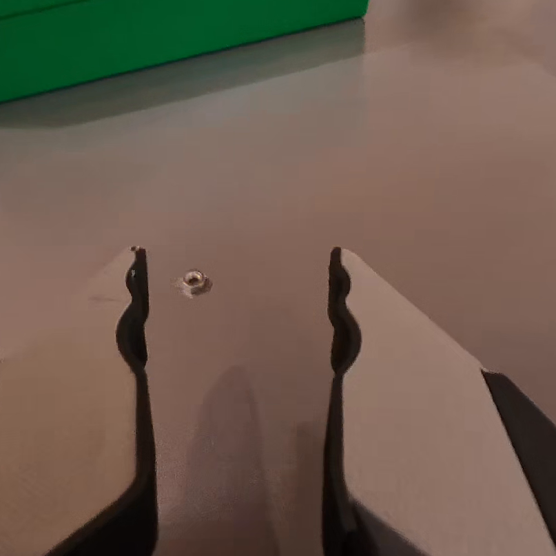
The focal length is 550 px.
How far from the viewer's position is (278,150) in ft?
0.997

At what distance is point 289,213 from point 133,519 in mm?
214

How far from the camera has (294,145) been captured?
0.306 meters

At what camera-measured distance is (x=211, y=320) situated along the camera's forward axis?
0.230 metres

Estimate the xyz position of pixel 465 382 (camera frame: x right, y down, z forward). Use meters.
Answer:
(0.030, 0.017, 0.092)

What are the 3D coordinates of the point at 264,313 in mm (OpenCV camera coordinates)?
(-6, 16, 232)

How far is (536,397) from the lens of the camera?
0.205m

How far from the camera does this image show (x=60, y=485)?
70mm

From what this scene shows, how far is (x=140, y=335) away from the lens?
0.349 feet

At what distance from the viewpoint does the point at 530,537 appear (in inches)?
2.66

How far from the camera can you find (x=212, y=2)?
1.125 feet

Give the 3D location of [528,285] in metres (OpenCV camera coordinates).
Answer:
(0.104, 0.004, 0.240)

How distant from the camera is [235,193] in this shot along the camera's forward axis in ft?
0.925
